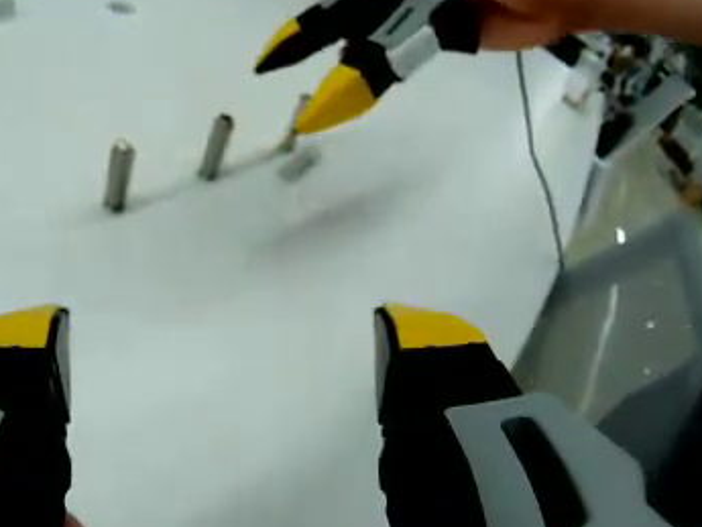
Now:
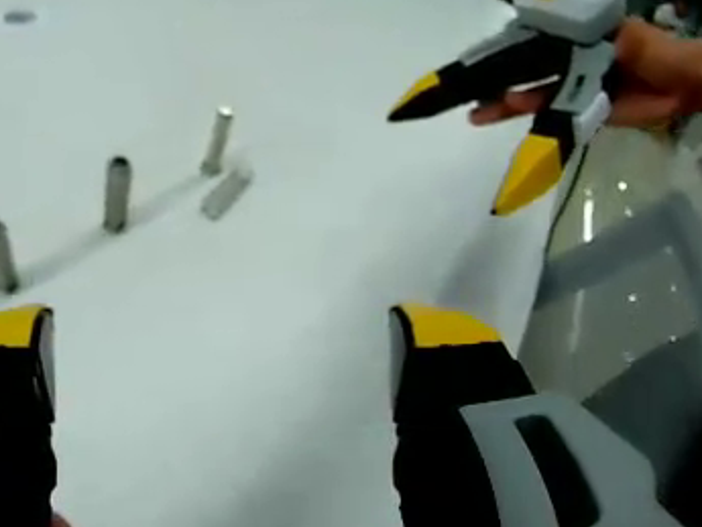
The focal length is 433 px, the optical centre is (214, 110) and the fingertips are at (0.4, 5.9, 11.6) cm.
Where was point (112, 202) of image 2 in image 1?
[210, 154]
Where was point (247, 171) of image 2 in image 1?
[315, 154]
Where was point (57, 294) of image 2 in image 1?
[146, 228]
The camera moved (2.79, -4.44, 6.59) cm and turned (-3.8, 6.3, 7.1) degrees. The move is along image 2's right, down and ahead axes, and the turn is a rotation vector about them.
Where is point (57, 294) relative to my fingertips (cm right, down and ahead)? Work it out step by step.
Match in image 1: (146, 228)
Lens distortion: too large to triangulate
Depth by eye ≈ 22.2 cm
Right of the camera ≈ -9.0 cm
Down from the camera ≈ 10.6 cm
From the fingertips = (right, down, depth) - fingertips = (-9.0, 10.6, 22.2) - (0.4, 5.9, 11.6) = (-9.4, 4.7, 10.6) cm
Between the fingers? no
